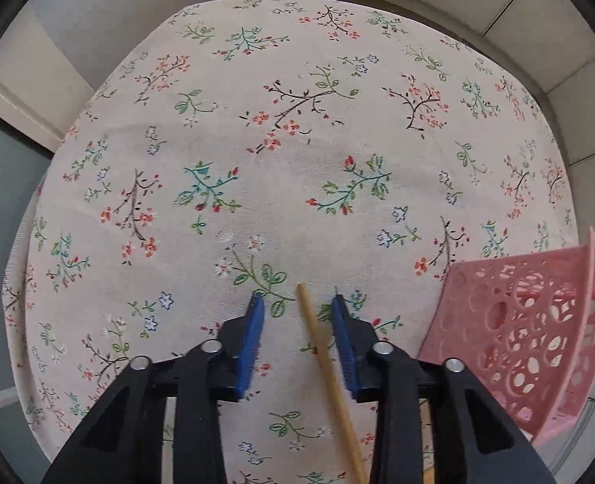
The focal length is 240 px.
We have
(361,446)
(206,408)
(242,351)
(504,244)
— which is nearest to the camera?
(206,408)

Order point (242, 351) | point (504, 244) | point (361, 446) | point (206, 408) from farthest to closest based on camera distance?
point (504, 244), point (361, 446), point (242, 351), point (206, 408)

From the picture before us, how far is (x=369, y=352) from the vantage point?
0.074m

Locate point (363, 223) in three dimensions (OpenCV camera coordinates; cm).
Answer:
(3.4, -1.0, 12.4)

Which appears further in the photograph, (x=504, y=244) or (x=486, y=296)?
(x=504, y=244)

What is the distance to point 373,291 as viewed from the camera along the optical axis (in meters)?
0.120

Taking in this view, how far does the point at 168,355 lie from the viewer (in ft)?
0.360

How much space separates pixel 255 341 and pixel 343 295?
52mm

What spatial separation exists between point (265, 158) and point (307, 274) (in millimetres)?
65

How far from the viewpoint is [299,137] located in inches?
5.01

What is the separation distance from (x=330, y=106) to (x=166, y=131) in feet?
0.338

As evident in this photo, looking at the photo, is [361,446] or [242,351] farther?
[361,446]

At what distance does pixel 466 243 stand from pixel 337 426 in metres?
0.136

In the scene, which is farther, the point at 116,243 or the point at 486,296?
the point at 116,243

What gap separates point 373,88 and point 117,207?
18.0 centimetres

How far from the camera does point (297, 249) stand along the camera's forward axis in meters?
0.121

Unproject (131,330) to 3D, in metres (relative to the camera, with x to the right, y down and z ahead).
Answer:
(-0.097, 0.051, 0.110)

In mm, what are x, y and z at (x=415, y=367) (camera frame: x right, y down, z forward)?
(38, 40, 64)

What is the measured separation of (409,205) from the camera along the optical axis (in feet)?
0.416

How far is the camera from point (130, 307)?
112 millimetres

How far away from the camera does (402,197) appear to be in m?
0.127

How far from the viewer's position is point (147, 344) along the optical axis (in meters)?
0.110

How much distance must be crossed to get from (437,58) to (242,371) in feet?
0.812
